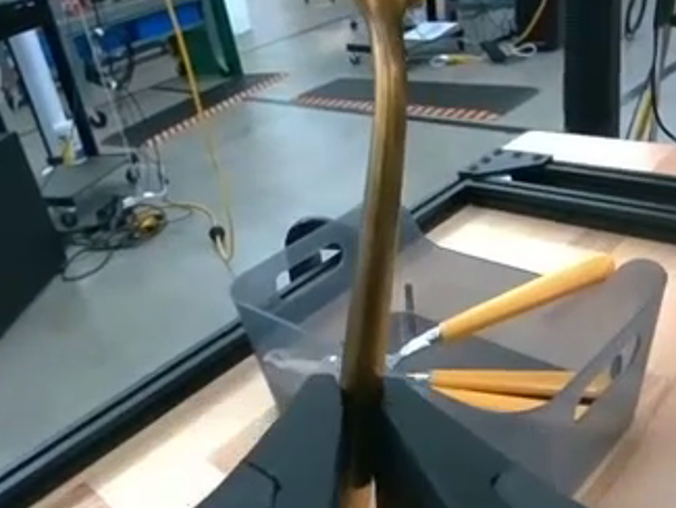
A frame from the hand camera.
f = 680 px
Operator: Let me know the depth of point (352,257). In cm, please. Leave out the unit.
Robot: 44.6
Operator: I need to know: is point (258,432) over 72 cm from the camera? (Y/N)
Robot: N.
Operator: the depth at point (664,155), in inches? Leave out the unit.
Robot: 23.9
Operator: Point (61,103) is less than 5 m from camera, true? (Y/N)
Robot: Y.
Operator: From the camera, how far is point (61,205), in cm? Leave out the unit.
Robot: 297.0
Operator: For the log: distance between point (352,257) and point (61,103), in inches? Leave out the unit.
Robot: 136.2
